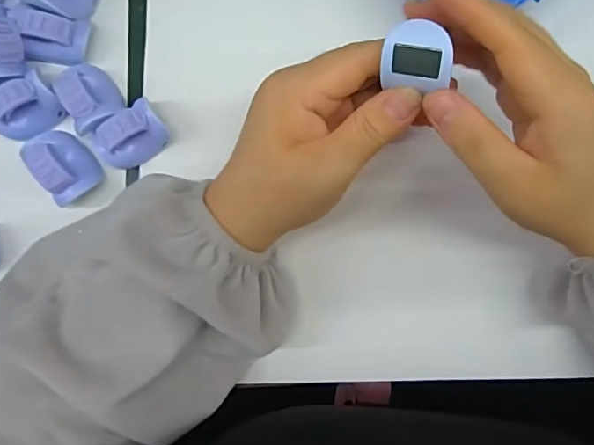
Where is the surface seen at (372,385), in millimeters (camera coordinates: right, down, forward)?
(63, 124, 392)

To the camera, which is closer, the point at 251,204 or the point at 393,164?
the point at 251,204

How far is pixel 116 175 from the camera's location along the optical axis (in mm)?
326

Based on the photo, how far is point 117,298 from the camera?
0.846 ft

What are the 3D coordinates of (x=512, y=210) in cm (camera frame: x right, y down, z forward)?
(9.6, -0.5, 20.1)

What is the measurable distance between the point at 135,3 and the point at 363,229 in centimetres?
20.4

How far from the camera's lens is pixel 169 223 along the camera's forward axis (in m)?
0.244

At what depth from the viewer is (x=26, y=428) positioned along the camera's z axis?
260mm

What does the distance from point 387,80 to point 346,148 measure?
0.035 metres

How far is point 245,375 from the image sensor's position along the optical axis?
1.016 ft

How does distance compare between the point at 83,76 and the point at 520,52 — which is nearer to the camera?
the point at 520,52

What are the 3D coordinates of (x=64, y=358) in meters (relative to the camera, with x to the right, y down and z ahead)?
(-0.100, 0.059, 0.258)

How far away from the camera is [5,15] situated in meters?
0.304

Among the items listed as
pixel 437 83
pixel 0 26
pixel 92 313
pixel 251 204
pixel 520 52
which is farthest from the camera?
pixel 0 26

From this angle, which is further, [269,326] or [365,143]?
[269,326]

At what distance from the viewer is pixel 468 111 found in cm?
19.1

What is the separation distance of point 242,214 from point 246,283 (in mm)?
36

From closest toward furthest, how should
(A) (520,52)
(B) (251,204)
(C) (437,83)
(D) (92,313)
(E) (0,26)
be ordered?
(A) (520,52)
(C) (437,83)
(B) (251,204)
(D) (92,313)
(E) (0,26)

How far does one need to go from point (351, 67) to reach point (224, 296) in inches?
4.73

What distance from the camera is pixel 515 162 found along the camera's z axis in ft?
0.616

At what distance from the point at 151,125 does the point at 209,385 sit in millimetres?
150

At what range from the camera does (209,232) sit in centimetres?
24.6

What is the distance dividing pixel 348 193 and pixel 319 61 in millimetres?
109
